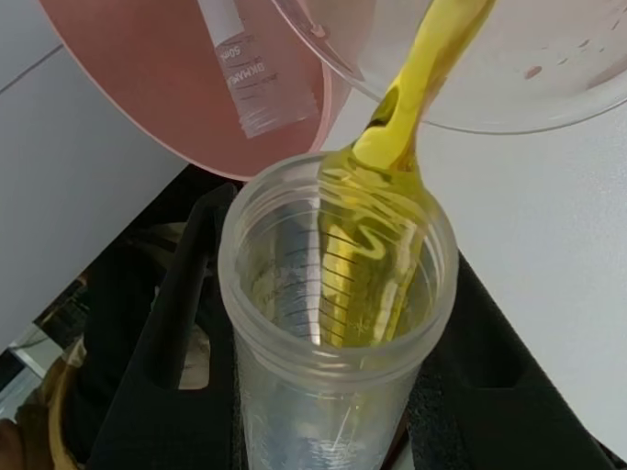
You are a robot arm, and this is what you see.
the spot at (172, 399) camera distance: 7.6 centimetres
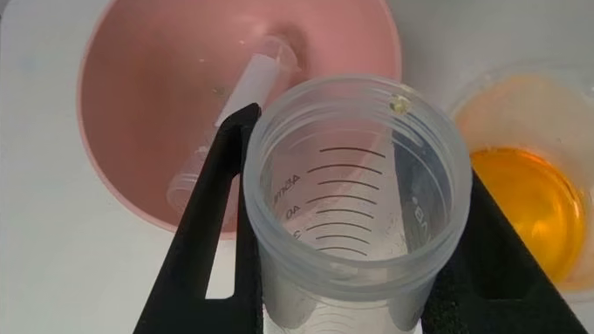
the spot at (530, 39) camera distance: 30.9 centimetres
